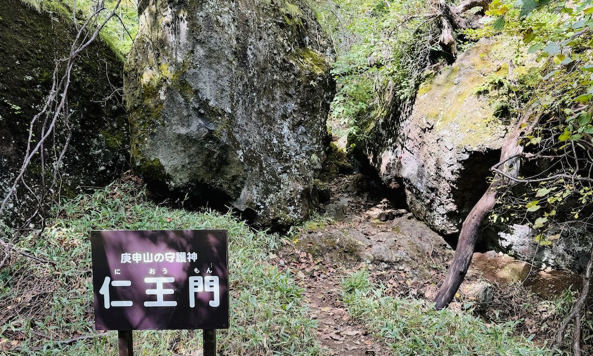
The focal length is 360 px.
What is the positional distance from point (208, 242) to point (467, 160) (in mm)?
5147

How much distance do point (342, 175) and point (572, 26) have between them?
321 inches

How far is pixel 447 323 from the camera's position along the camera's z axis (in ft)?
14.3

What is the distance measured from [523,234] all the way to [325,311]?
3700 millimetres

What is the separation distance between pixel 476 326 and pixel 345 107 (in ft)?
17.8

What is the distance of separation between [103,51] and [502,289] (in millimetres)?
8135

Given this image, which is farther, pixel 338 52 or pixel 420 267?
pixel 338 52

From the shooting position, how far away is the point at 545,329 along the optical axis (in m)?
4.99

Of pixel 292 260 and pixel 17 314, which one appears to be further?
pixel 292 260

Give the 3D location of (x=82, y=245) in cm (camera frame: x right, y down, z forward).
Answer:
(-273, 86, 477)

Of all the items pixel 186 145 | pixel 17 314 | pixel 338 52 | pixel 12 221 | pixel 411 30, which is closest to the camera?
pixel 17 314

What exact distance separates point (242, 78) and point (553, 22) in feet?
15.8

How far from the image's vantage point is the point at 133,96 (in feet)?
20.8

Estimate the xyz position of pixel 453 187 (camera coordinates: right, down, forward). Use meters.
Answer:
(2.81, 0.17, 6.33)

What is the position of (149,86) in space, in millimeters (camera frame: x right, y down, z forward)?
(-2456, -1533, 6130)

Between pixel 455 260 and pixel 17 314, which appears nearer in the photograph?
pixel 17 314

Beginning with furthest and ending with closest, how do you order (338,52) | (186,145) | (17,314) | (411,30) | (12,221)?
(338,52)
(411,30)
(186,145)
(12,221)
(17,314)

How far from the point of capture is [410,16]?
7.16 m

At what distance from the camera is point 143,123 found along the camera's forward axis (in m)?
6.10

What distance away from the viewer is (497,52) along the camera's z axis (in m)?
6.36

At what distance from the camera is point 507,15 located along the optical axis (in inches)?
117

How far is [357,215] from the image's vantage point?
8.03m

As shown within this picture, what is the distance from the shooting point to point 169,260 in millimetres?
2317
